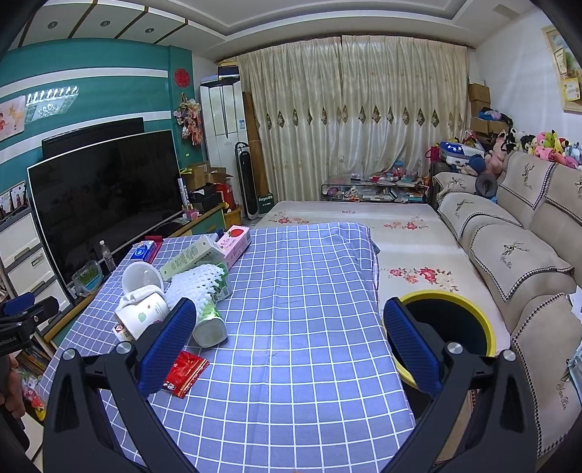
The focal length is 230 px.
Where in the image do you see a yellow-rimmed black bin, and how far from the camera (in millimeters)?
(450,324), 363 millimeters

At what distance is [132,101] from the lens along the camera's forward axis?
1471mm

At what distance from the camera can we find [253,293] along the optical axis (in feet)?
1.282

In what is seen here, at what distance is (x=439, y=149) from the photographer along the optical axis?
202.0 centimetres

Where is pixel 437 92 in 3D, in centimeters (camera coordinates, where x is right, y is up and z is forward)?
(177.2, 173.8, 189.8)

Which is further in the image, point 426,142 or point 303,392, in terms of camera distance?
point 426,142

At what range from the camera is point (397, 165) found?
2519mm

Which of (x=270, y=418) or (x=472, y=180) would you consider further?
(x=472, y=180)

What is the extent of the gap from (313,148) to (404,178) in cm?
119.9

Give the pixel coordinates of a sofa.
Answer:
[520, 261]

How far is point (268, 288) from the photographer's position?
1.317 ft

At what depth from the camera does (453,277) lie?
1.068 m

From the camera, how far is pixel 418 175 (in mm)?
2433

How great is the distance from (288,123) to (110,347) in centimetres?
291.2

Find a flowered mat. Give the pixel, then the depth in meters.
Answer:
[402, 232], 1.672 meters

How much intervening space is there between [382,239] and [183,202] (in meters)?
1.800

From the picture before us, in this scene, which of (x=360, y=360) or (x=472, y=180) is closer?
(x=360, y=360)

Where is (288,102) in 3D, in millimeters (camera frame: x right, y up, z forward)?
(-35, 1703, 2525)

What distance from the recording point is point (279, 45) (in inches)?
85.03

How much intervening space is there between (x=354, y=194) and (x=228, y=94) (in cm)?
191.6
